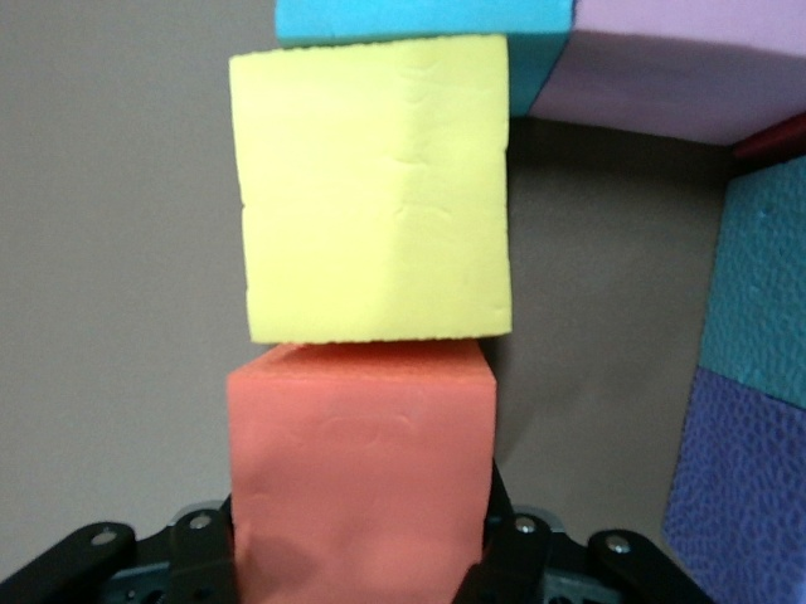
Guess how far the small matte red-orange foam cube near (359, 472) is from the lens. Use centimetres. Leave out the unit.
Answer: 11
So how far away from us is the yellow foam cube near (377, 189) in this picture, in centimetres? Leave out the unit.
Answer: 10
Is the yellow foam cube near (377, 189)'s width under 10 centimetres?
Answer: Yes
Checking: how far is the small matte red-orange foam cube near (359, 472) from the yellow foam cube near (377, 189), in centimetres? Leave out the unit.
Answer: 6
